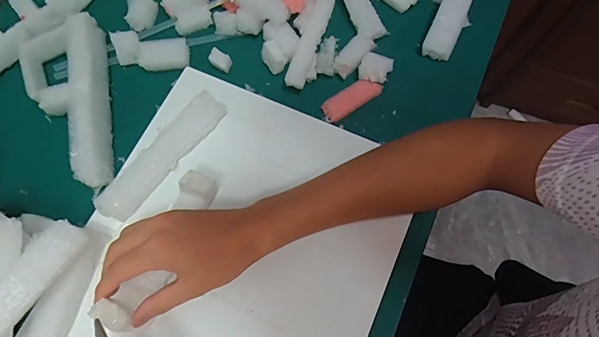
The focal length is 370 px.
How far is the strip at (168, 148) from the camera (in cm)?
39.6
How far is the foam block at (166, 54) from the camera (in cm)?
43.1
